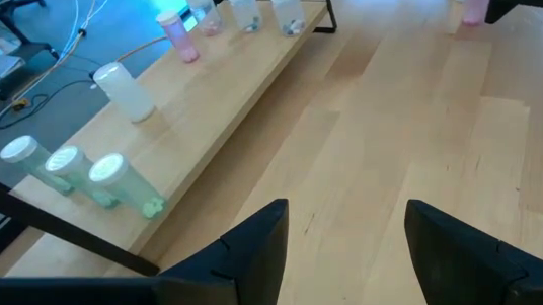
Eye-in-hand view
<question>Which image half, left or right, should the arm drop a lid in so it is on the other side from the white bottle at (112, 77)?</question>
<answer>Right.</answer>
<question>Where should a highlight box go to cover the cap at (65, 159), left or right?</question>
<answer>Left.</answer>
<question>If paper is unrolled rightward across the image from beyond both, which of the small pale bottle at (24, 153) or the white bottle at (112, 77) vanishes under it first?</question>
<answer>The small pale bottle.</answer>
